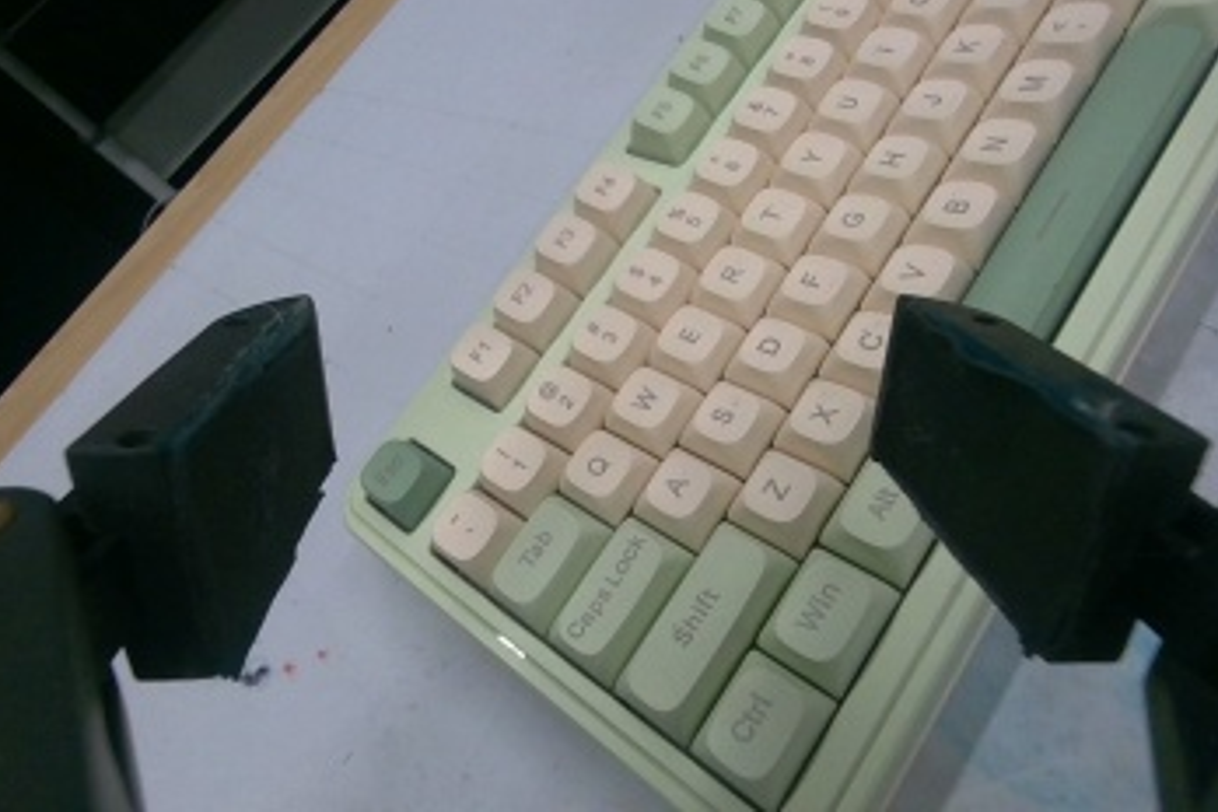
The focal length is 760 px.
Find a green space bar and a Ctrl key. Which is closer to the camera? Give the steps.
Green space bar: pixel (1076, 204), depth ~ 15.5 cm
Ctrl key: pixel (761, 733), depth ~ 13.3 cm
Depths: 13.3 < 15.5
Closer to the camera: Ctrl key
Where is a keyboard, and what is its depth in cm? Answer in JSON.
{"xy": [964, 138], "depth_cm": 18.0}
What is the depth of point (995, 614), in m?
0.15
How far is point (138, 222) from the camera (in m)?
1.54
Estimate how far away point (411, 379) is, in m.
0.26
